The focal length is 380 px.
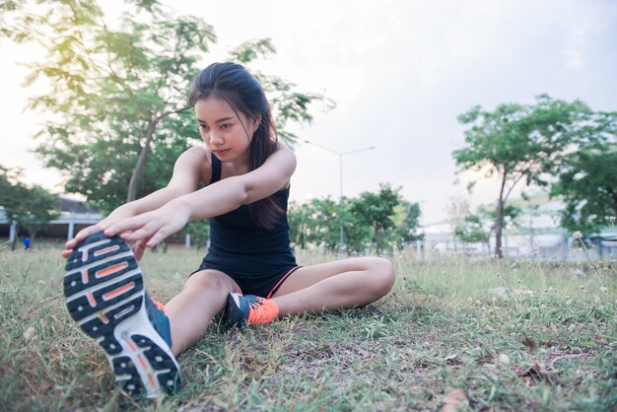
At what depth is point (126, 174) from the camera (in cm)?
1437

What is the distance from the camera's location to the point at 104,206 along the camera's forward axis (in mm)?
15117

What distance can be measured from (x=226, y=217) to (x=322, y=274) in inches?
23.5

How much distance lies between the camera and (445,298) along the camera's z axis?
103 inches

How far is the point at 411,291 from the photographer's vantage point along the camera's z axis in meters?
2.87

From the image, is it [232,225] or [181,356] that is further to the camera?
[232,225]

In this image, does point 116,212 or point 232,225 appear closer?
point 116,212

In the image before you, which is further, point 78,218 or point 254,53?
point 78,218

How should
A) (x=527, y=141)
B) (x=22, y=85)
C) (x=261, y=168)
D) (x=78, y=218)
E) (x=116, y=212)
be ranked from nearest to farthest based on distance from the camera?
1. (x=116, y=212)
2. (x=261, y=168)
3. (x=22, y=85)
4. (x=527, y=141)
5. (x=78, y=218)

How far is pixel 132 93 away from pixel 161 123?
2304 millimetres

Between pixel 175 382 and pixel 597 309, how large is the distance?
6.93 ft

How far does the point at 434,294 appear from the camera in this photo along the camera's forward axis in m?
2.81

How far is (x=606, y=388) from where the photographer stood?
102cm

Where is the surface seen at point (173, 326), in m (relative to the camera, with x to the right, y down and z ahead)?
(-0.48, 0.43, 1.35)

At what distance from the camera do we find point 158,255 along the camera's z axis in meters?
9.38

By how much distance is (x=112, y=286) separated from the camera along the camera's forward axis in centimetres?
100

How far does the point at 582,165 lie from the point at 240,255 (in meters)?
14.3

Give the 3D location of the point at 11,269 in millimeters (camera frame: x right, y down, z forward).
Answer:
(-2369, 507, 3041)

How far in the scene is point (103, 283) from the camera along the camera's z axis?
99cm

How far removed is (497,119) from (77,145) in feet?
50.6

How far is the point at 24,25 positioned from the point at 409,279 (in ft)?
25.8

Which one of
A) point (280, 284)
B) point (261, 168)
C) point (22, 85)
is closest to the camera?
point (261, 168)

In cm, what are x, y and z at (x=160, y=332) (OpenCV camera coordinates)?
(-45, 38, 116)
